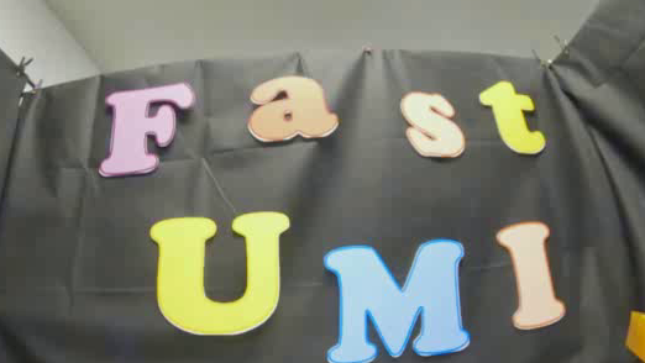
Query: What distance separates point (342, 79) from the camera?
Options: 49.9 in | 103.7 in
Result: 49.9 in
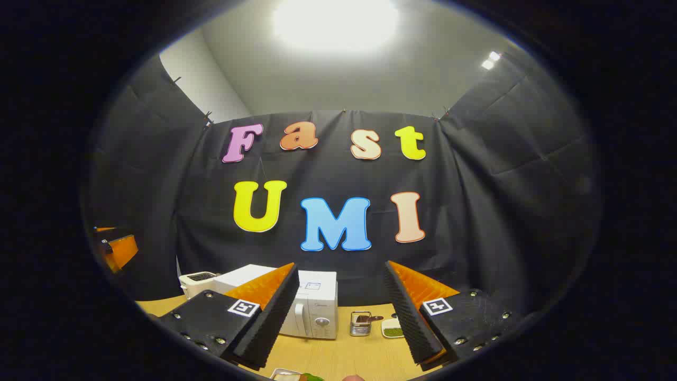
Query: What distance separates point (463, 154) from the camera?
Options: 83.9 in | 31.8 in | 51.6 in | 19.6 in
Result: 31.8 in
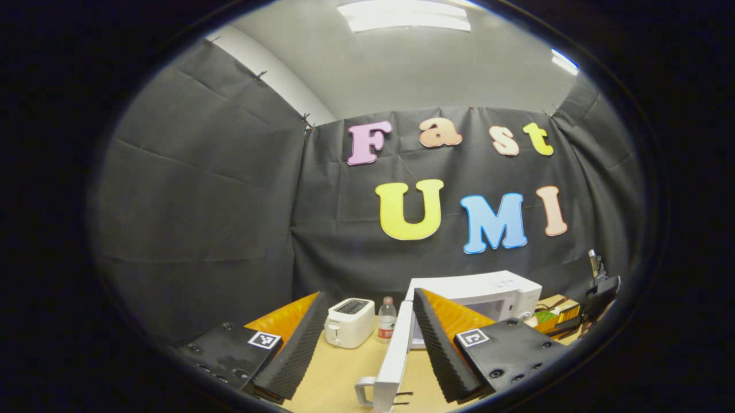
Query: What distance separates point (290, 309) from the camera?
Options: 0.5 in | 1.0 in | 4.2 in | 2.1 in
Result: 4.2 in
